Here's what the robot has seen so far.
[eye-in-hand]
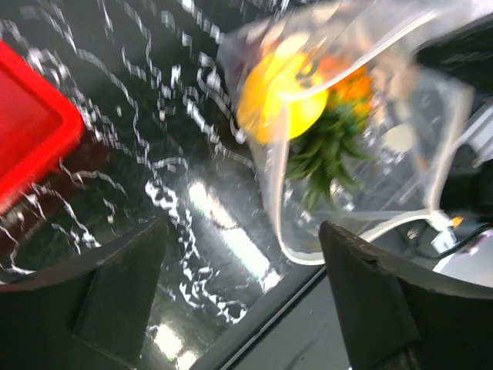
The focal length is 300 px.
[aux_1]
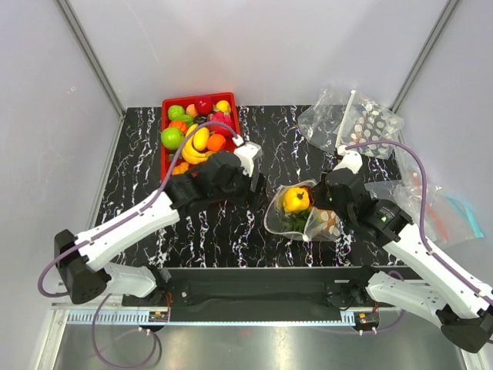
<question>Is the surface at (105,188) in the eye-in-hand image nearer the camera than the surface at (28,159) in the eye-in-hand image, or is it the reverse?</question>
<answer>the surface at (28,159) in the eye-in-hand image</answer>
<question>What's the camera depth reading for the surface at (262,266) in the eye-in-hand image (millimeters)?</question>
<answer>about 388 mm</answer>
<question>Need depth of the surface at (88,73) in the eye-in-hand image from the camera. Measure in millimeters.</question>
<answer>about 344 mm</answer>
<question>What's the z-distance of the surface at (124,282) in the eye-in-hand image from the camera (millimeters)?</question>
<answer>about 94 mm</answer>
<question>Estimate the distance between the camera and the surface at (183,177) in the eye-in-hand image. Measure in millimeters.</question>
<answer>about 367 mm</answer>
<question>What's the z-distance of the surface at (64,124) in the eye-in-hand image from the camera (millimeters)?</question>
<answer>about 264 mm</answer>
